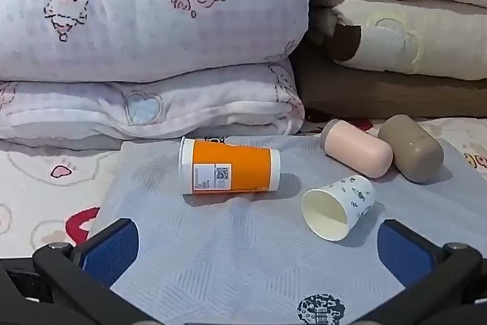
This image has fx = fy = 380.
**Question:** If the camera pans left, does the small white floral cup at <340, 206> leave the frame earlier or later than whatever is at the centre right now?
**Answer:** Earlier

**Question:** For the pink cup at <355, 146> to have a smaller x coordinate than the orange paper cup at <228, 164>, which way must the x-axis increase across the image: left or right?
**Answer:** Left

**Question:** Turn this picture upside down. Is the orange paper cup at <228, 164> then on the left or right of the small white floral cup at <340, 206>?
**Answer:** Right

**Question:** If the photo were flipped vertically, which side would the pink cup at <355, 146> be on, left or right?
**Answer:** Right

